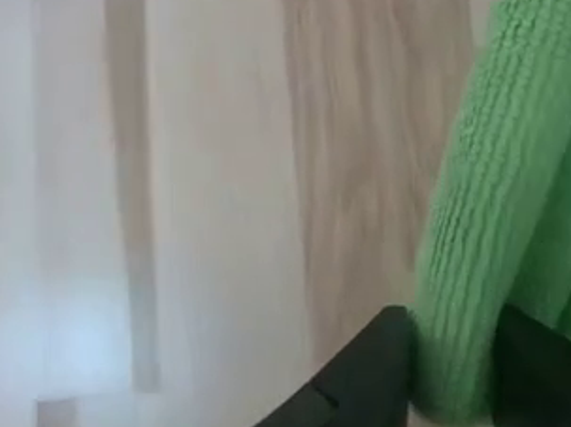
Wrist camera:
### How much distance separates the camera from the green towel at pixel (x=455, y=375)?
Approximately 9.9 cm.

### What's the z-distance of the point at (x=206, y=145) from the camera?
Approximately 16.6 cm.

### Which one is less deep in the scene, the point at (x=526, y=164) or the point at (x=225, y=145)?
The point at (x=526, y=164).

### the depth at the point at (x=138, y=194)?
Approximately 17.6 cm.

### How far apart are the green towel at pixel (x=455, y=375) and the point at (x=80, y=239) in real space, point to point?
Approximately 12.3 cm.

